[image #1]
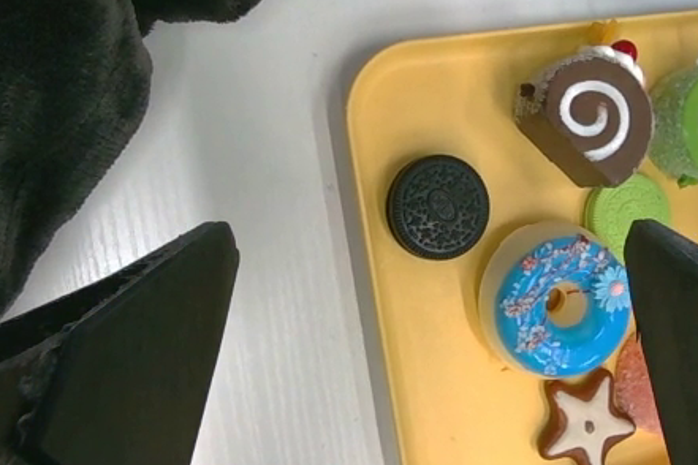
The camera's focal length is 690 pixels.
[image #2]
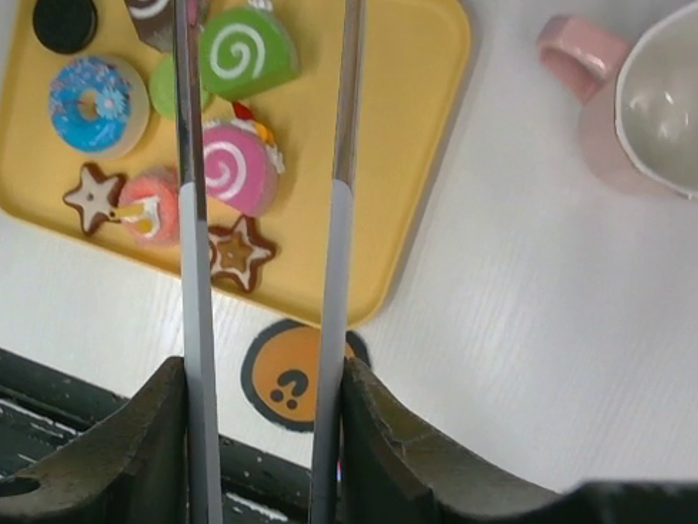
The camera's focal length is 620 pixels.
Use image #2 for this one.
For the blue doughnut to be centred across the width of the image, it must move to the right.
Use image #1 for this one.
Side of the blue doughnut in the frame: right.
